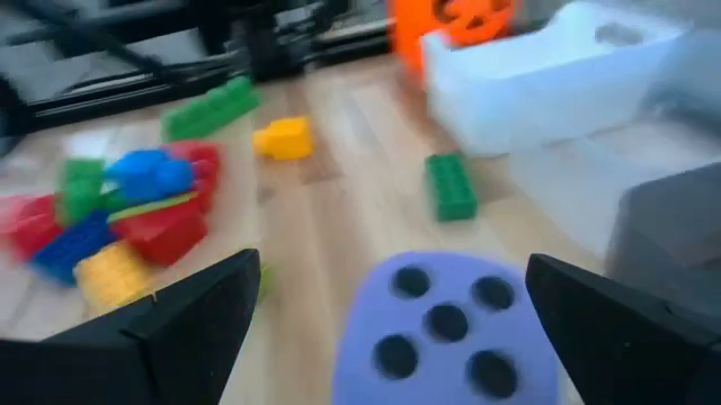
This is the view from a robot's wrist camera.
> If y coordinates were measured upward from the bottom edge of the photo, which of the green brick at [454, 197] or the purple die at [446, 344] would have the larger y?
the green brick
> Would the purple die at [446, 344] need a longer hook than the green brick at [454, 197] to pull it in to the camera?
no
